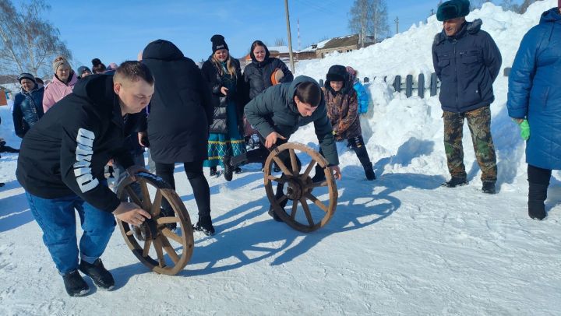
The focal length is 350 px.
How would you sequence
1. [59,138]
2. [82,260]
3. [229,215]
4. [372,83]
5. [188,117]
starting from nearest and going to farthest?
[59,138], [82,260], [188,117], [229,215], [372,83]

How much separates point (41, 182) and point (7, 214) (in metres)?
2.77

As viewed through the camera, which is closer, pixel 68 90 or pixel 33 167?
pixel 33 167

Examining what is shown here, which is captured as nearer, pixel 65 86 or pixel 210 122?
pixel 210 122

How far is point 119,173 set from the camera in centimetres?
362

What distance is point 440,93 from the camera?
436cm

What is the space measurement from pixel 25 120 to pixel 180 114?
11.3ft

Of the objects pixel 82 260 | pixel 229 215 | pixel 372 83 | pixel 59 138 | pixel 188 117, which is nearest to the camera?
pixel 59 138

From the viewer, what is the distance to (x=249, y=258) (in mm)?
2865

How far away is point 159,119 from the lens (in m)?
3.06

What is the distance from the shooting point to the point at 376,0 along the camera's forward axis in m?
44.1

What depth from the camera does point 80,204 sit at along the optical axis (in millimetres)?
2473

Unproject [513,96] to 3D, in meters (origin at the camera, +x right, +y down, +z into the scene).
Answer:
(2.24, -0.59, 3.37)

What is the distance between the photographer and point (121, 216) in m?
2.14

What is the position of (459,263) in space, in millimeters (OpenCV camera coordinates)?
(1344, 794, 2641)

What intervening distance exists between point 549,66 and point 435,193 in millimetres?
1718

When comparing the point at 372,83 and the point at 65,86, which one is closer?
the point at 65,86

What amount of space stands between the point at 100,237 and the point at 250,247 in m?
1.19

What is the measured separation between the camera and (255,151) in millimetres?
3740

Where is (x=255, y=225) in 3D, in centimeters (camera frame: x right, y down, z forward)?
(-26, 68, 355)

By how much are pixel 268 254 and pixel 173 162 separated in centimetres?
117

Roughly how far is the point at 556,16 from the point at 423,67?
16.6 ft

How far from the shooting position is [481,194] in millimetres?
4031
